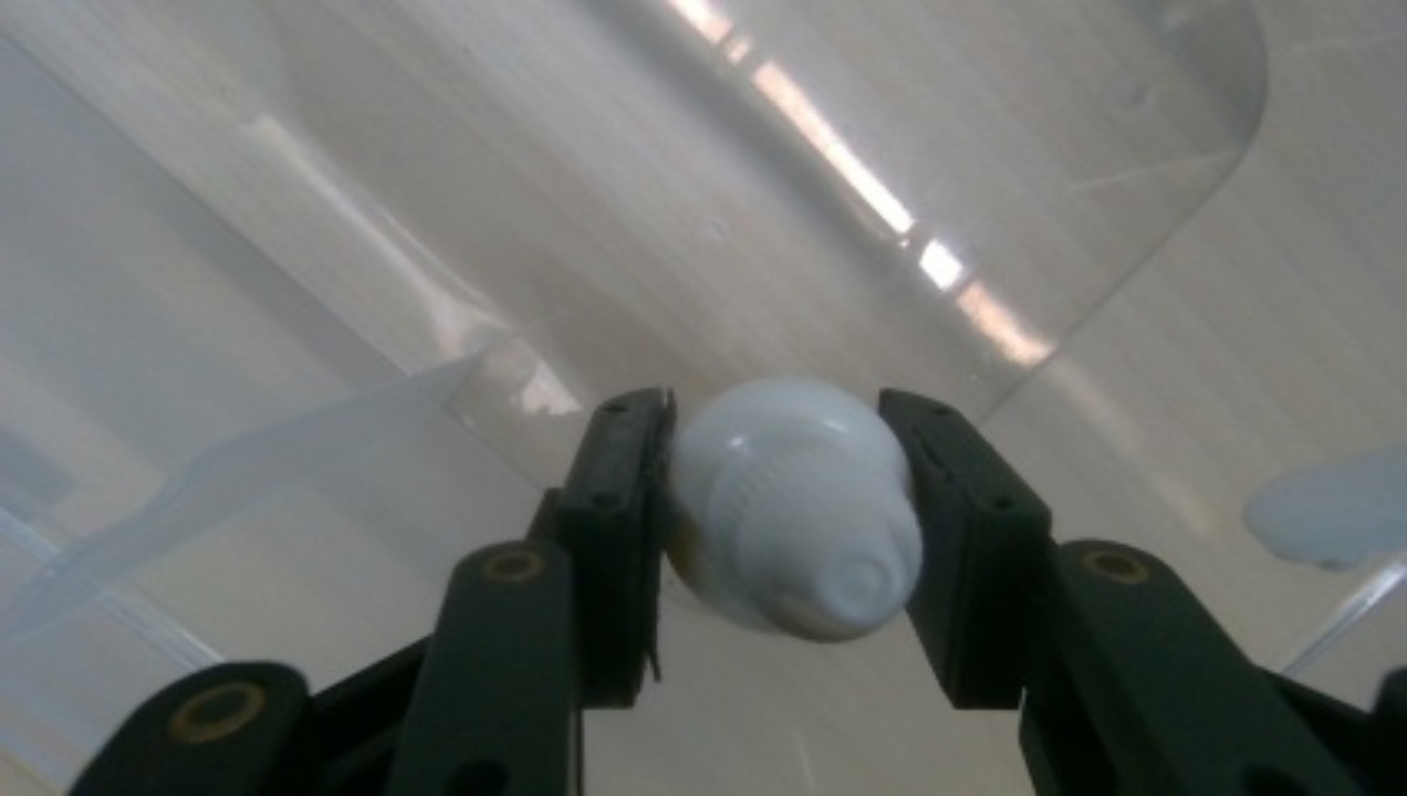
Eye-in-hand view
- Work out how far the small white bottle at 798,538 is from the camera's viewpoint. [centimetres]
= 7.0
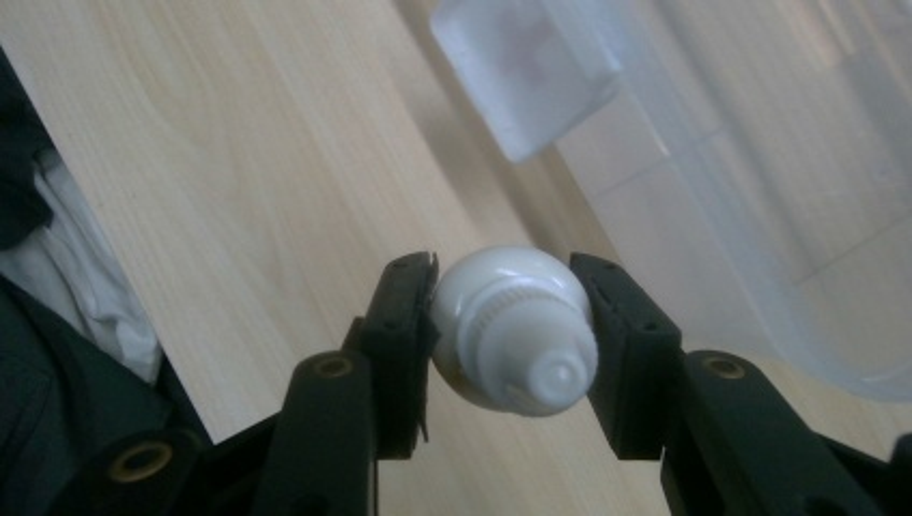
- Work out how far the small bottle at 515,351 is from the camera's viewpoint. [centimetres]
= 7.0
